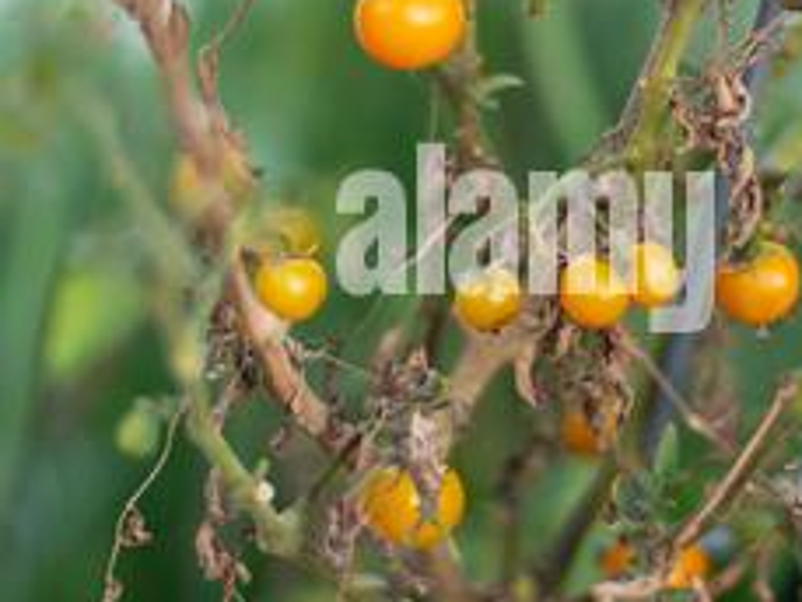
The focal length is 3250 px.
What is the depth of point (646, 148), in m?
0.94
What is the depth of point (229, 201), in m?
0.95
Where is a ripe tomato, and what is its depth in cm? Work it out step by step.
Pixel: (411, 22)
Endpoints: (355, 26), (464, 15)
Apparent size = √((464 - 355)² + (26 - 15)²) = 110 px
Actual size ≈ 3.1 cm
Distance = focal length · actual size / apparent size = 3250 · 3.1 / 110 = 91.6 cm
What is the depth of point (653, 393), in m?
1.07
